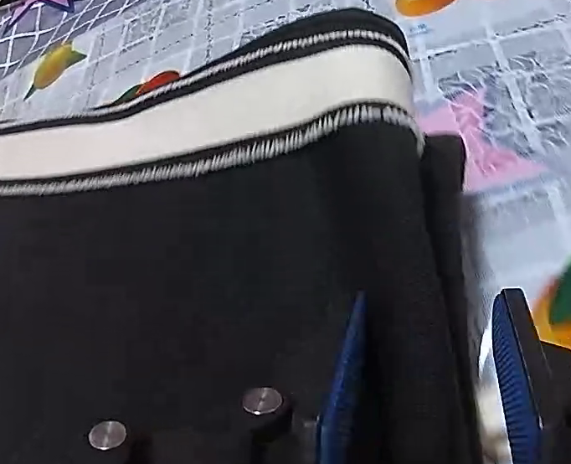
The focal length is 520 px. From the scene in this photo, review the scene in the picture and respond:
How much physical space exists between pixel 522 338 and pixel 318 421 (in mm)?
42

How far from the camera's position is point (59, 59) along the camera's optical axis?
0.468 metres

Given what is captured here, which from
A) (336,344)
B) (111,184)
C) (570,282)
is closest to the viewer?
(336,344)

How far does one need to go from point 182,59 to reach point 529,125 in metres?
0.264

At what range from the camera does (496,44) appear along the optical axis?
0.837 feet

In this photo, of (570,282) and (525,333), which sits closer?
(525,333)

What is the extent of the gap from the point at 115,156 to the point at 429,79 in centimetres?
16.7

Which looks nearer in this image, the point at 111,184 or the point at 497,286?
the point at 497,286

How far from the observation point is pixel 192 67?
36.0 cm

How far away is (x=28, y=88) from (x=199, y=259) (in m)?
0.417

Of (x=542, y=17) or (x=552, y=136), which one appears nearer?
(x=552, y=136)

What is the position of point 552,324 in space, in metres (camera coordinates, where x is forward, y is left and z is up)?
(0.163, -0.092, -0.035)

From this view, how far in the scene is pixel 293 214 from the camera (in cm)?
15.8

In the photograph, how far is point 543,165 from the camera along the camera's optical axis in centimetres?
20.1

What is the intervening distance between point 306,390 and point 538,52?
0.235m

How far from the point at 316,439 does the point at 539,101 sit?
0.210 metres

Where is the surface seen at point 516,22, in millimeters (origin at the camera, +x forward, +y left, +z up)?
(259, -130, 122)

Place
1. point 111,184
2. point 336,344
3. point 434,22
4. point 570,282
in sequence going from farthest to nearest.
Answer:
point 434,22
point 111,184
point 570,282
point 336,344

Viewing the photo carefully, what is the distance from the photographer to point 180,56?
0.379 m

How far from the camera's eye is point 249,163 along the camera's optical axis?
17.3 cm

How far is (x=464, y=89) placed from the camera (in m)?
0.247

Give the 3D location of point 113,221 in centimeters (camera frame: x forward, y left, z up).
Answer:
(19.7, 6.9, 0.3)

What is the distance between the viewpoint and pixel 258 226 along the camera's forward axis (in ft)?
0.536
